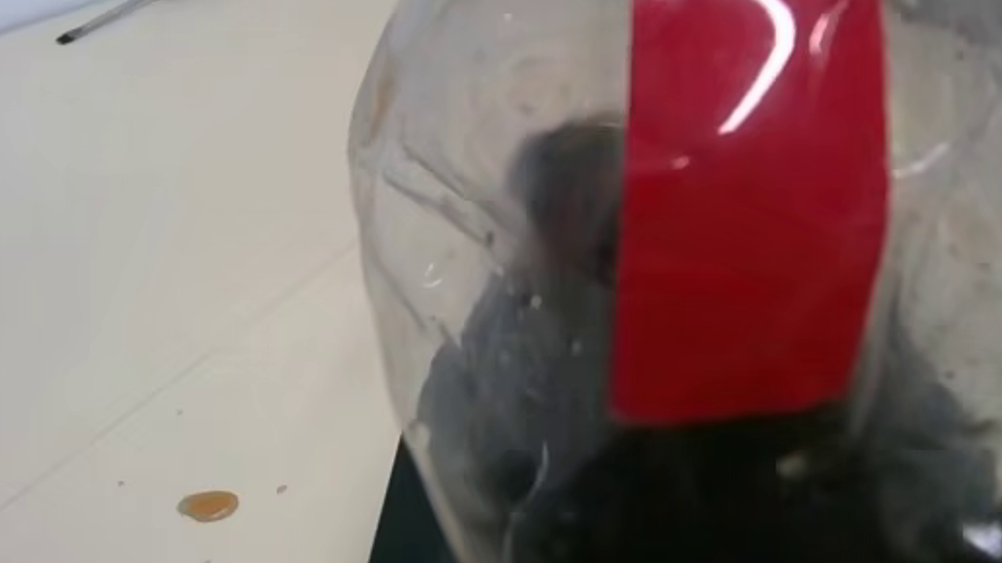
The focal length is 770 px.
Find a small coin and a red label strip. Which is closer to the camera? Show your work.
Small coin: pixel (209, 505), depth: about 26.2 cm
Red label strip: pixel (755, 92), depth: about 6.0 cm
Comparison: 6.0 < 26.2
Answer: red label strip
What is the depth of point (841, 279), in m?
0.061
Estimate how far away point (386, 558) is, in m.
0.069
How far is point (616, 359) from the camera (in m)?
0.063
